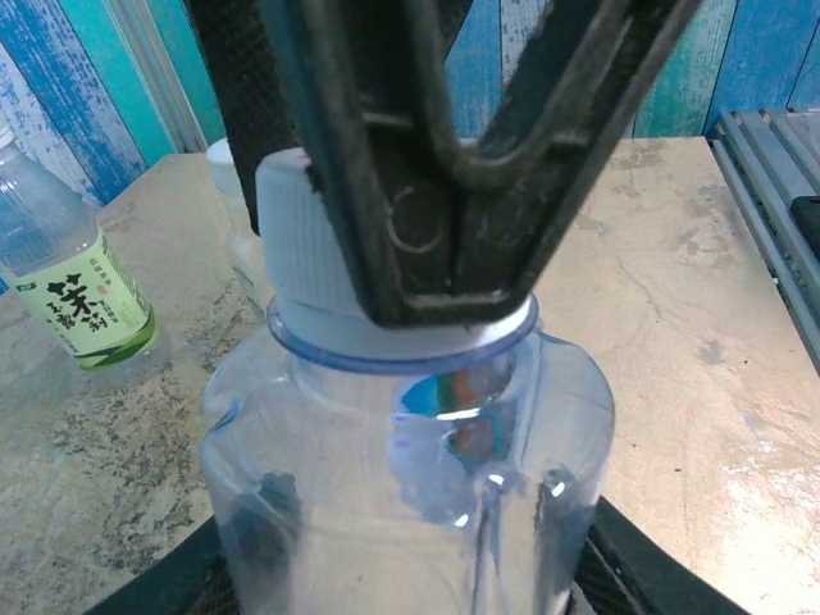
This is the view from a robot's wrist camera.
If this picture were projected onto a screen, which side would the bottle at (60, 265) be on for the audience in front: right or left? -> Left
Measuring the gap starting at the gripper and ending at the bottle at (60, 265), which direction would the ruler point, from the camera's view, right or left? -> Left
